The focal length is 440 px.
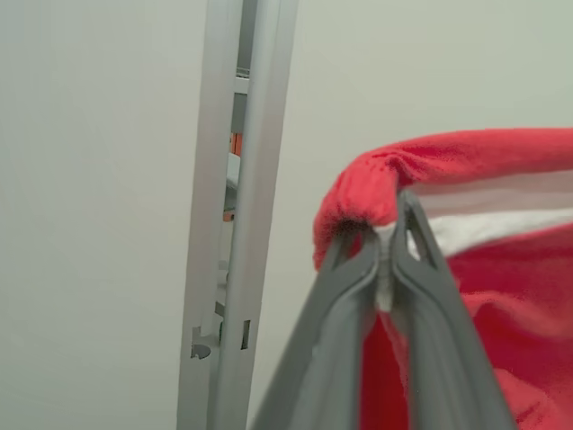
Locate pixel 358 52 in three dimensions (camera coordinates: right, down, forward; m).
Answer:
(0.078, -0.178, 0.463)

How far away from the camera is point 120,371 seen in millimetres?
459

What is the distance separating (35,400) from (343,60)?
0.432 m

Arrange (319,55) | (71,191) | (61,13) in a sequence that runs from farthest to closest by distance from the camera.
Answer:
(319,55) > (71,191) > (61,13)

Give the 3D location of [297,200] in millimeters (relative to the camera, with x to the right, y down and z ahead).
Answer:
(13, -17, 484)

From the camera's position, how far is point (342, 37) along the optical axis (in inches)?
17.75

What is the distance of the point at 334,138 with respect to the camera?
48.0 centimetres

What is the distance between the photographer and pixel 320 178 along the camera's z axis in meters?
0.488

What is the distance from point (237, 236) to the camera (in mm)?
469

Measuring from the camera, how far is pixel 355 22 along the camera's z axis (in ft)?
1.484

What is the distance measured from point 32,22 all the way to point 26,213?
0.487ft

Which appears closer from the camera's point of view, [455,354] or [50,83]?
[455,354]

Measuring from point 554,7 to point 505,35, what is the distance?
111mm

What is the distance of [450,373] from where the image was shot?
62mm

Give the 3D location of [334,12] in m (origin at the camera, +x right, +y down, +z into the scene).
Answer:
(0.049, -0.211, 0.440)

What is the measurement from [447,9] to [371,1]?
0.110m

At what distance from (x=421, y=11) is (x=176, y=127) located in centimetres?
30.5

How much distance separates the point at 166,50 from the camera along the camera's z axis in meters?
0.390

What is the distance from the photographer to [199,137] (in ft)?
1.383

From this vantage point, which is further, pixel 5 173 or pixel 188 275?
pixel 188 275

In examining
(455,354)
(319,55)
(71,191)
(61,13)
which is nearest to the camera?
(455,354)

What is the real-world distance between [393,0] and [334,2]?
76 millimetres

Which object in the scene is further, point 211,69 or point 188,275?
point 188,275
